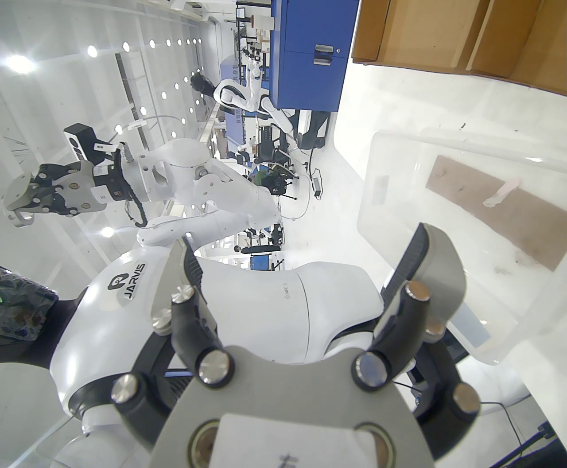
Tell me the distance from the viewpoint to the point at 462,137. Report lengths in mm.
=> 312 millimetres
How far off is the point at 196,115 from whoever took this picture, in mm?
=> 6896 millimetres
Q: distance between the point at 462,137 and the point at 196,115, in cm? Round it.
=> 821 centimetres
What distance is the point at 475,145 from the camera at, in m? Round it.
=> 0.29 metres
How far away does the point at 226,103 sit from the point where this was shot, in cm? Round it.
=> 187 centimetres
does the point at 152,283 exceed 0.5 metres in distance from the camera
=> No
